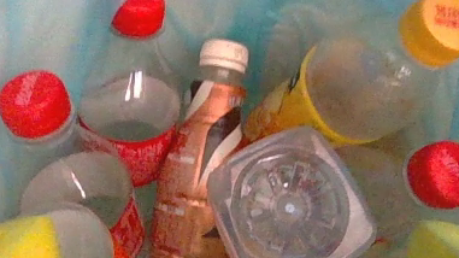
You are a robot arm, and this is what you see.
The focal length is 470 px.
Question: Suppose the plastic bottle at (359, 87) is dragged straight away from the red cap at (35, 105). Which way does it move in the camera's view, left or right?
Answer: right

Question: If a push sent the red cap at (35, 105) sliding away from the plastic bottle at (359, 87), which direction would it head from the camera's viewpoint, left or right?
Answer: left

